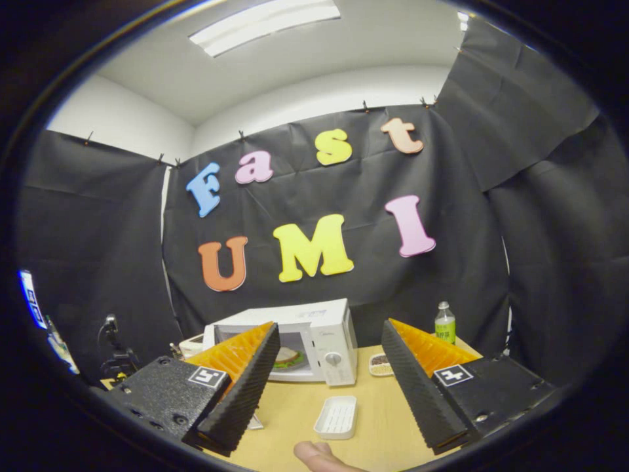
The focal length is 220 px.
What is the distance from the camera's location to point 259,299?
93.5cm

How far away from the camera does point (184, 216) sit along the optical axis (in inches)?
44.24

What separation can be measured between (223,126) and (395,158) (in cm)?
193.6

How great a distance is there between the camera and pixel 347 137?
1.03 m

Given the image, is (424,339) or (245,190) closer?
(424,339)

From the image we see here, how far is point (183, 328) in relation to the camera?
38.96 inches

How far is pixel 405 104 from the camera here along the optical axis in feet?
3.33

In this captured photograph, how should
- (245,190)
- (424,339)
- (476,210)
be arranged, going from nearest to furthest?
(424,339), (476,210), (245,190)

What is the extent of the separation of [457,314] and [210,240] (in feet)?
4.30

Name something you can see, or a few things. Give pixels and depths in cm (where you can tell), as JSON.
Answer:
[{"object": "white cap", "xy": [443, 306], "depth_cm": 46.1}, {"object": "ribbed white tray", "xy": [337, 417]}, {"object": "tabletop", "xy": [373, 425]}, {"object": "microwave oven", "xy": [321, 328], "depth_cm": 47.2}, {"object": "green filling", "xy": [288, 358], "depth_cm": 60.1}]

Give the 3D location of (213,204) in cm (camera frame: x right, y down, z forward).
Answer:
(-58.0, -20.4, 110.2)

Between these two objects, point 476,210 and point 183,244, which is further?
point 183,244

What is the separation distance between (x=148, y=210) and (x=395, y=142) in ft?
5.05

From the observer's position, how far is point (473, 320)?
68.2cm

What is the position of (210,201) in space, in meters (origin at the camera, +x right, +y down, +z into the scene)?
(-0.609, -0.229, 1.110)

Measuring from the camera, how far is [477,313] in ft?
2.24

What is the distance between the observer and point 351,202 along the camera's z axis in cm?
96.1

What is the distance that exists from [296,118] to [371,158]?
598 mm
